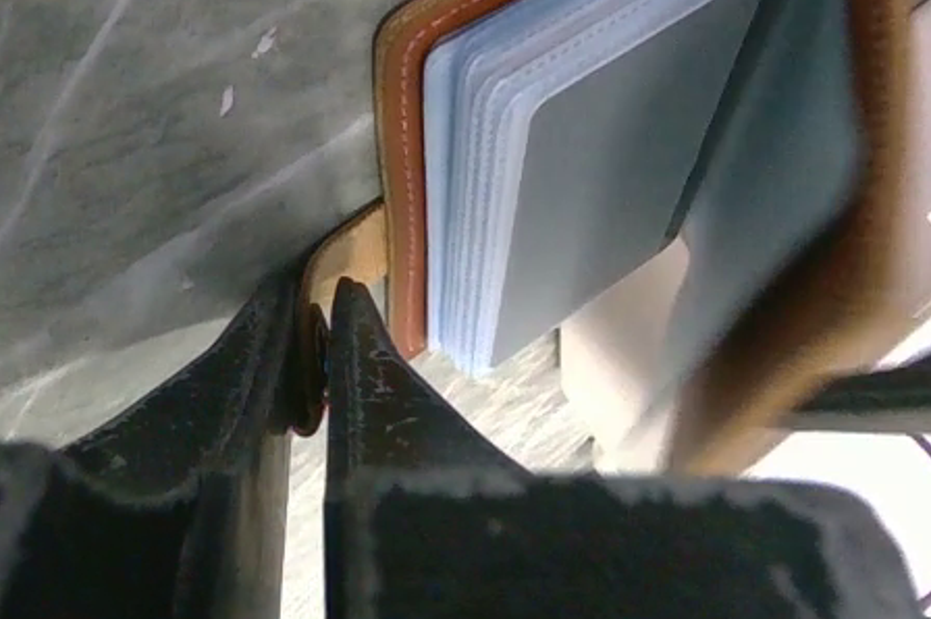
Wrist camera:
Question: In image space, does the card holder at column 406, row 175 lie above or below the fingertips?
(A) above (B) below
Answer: A

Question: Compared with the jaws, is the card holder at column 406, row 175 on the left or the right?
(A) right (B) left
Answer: A

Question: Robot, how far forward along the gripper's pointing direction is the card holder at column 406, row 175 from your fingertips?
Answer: 0.7 centimetres.

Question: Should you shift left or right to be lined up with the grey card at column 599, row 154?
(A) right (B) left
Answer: A

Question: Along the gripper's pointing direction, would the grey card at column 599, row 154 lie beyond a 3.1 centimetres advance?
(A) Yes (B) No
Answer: B

